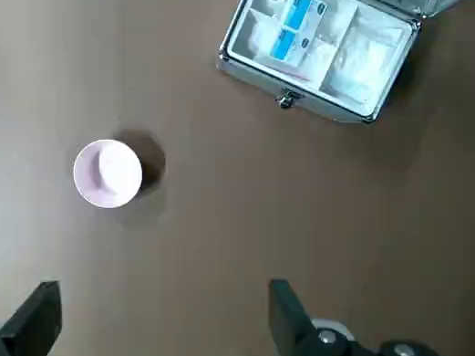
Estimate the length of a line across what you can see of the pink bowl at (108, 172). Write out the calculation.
Physical size ≈ 12.0 cm
Opposite edges: (108, 140), (108, 208)
Apparent size = 208 − 140 = 68 px
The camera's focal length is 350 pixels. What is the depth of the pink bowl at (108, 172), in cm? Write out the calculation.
Depth = focal length × physical size / apparent size = 350 × 12.0 / 68 = 61.8 cm
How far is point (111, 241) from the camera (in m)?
0.663
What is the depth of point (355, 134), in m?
0.622
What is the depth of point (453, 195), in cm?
62.6
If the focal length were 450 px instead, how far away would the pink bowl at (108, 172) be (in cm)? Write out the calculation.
Depth = focal length × physical size / apparent size = 450 × 12.0 / 68 = 79.4 cm
